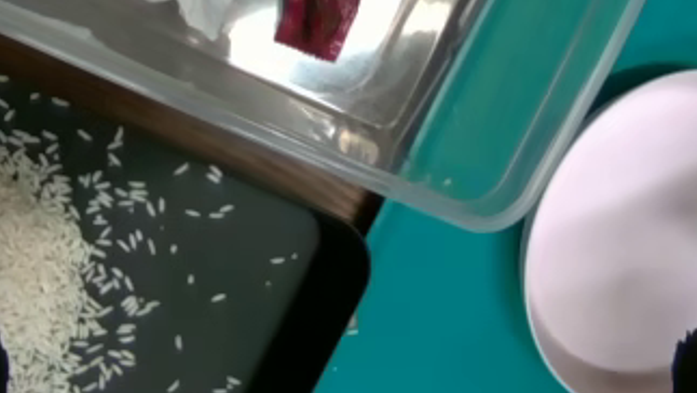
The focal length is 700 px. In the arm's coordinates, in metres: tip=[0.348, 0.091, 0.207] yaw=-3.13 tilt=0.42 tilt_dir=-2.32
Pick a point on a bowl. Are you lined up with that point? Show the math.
Bowl: at (674, 229)
Where the gripper would land: (192, 113)
Offset right in the picture ≈ 0.256 m
Offset up in the picture ≈ -0.075 m
Picture right, in the arm's axes = (cos(yaw), sin(yaw)) = (cos(-3.13), sin(-3.13)) = (-1.000, -0.012)
Picture up, in the arm's axes = (-sin(yaw), cos(yaw)) = (0.012, -1.000)
Move = offset right × picture right + offset up × picture up = 0.256 × (-1.000, -0.012) + (-0.075) × (0.012, -1.000) = (-0.257, 0.072) m
Target = tip + move = (0.348, 0.091) + (-0.257, 0.072) = (0.091, 0.163) m
Length of the move = √((-0.257)² + 0.072²) = 0.267 m
Lined up (within 0.02 m)? 0.267 ≥ 0.02, so no
